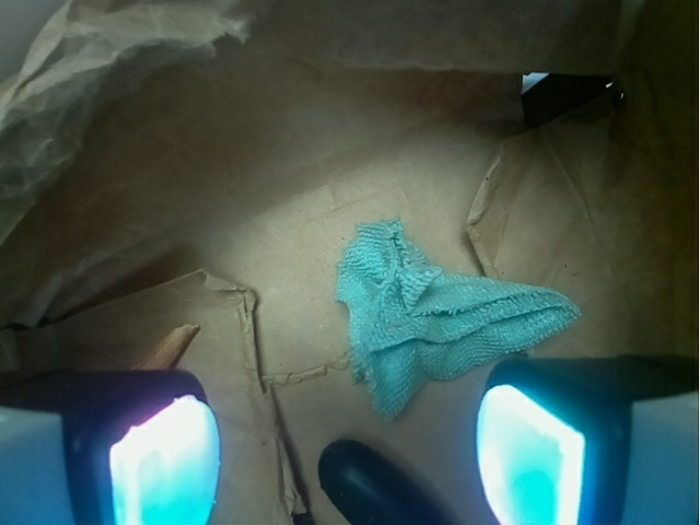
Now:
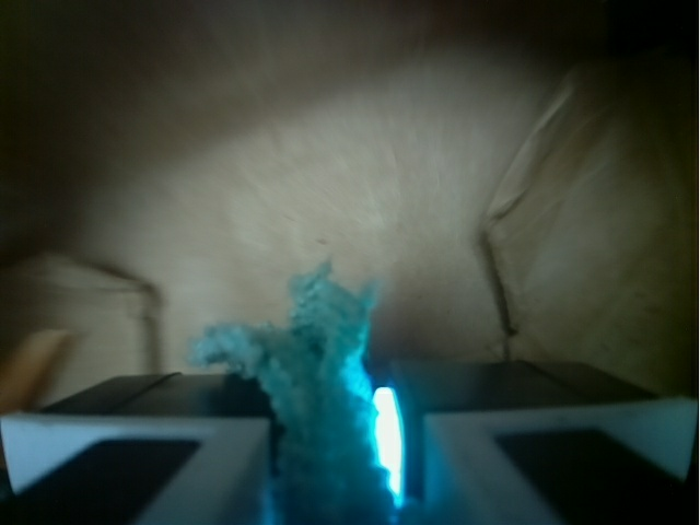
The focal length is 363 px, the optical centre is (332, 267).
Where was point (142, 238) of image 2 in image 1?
[246, 258]
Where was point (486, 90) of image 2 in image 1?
[457, 153]
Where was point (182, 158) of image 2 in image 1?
[272, 204]
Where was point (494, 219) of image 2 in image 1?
[471, 227]
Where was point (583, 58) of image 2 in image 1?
[512, 129]
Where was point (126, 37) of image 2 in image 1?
[248, 133]
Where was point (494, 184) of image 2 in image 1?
[468, 207]
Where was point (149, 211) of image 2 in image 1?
[250, 240]
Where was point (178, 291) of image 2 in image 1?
[273, 291]
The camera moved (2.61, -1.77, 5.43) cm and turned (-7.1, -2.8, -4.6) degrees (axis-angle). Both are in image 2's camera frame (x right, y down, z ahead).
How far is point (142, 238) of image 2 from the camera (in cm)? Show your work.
In image 1: (246, 258)
Lens distortion: small
Without the rotation = (246, 258) rotated by (7.1, 2.8, 4.6) degrees = (266, 207)
Disparity in x = 266 - 142 = 124 px
Pixels from centre = 266 - 332 = -66 px
Depth = (focal length * move right - pixels from centre * move ahead) / disparity = (363 * 2.61 - (-66) * 5.43) / 124 = (947.43 - (-358.38)) / 124 = 1305.81 / 124 = 10.5 cm
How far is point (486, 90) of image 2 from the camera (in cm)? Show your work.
In image 1: (457, 153)
Lens distortion: small
Without the rotation = (457, 153) rotated by (7.1, 2.8, 4.6) degrees = (495, 111)
Disparity in y = 111 - 90 = 21 px
Pixels from centre = 111 - 267 = -156 px
Depth = (focal length * move down - pixels from centre * move ahead) / disparity = (363 * (-1.77) - (-156) * 5.43) / 21 = (-642.51 - (-847.08)) / 21 = 204.57 / 21 = 9.7 cm
